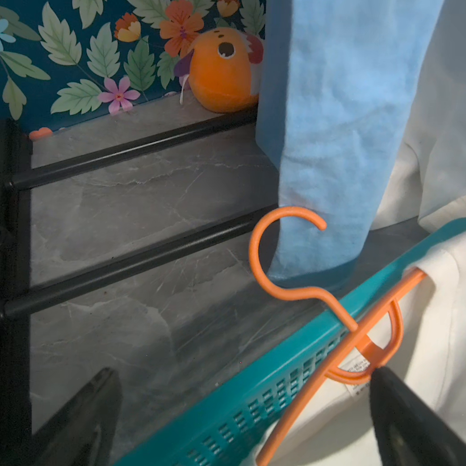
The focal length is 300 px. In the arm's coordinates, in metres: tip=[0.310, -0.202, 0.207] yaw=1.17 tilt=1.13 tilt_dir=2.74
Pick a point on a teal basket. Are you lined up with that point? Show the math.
Teal basket: at (253, 388)
Where the gripper would land if lowered straight down: (250, 419)
Offset right in the image ~ 0.002 m
Offset up in the image ~ 0.012 m
Image right, in the arm's axes = (cos(yaw), sin(yaw)) = (cos(1.17), sin(1.17)) = (0.390, 0.921)
Image up, in the arm's axes = (-sin(yaw), cos(yaw)) = (-0.921, 0.390)
Move = offset right * image right + offset up * image up = 0.002 * (0.390, 0.921) + 0.012 * (-0.921, 0.390) = (-0.010, 0.007) m
Target = tip + move = (0.310, -0.202) + (-0.010, 0.007) = (0.300, -0.195) m
Length of the move = sqrt((-0.010)**2 + 0.007**2) = 0.012 m
Lined up (within 0.02 m)? 0.012 < 0.02, so yes
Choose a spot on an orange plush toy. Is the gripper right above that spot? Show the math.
Orange plush toy: at (224, 67)
Where the gripper would land if lowered straight down: (250, 419)
Offset right in the image ~ -0.032 m
Offset up in the image ~ 0.359 m
Image right, in the arm's axes = (cos(yaw), sin(yaw)) = (cos(1.17), sin(1.17)) = (0.390, 0.921)
Image up, in the arm's axes = (-sin(yaw), cos(yaw)) = (-0.921, 0.390)
Move = offset right * image right + offset up * image up = -0.032 * (0.390, 0.921) + 0.359 * (-0.921, 0.390) = (-0.343, 0.111) m
Target = tip + move = (0.310, -0.202) + (-0.343, 0.111) = (-0.033, -0.091) m
Length of the move = sqrt((-0.343)**2 + 0.111**2) = 0.361 m
Lined up (within 0.02 m)? 0.361 >= 0.02, so no
